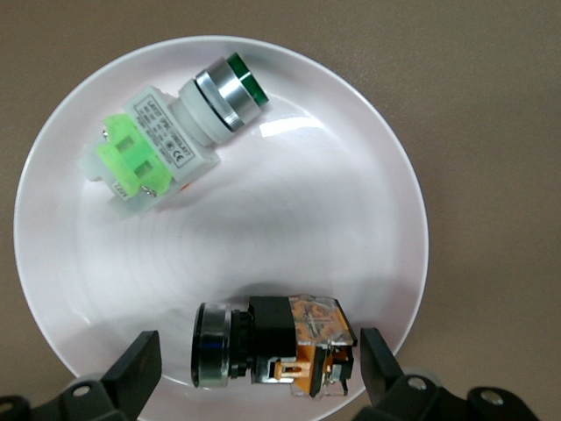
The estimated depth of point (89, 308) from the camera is 0.172 metres.
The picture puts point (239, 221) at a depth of 0.166 metres.
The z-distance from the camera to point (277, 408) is 0.169 metres.
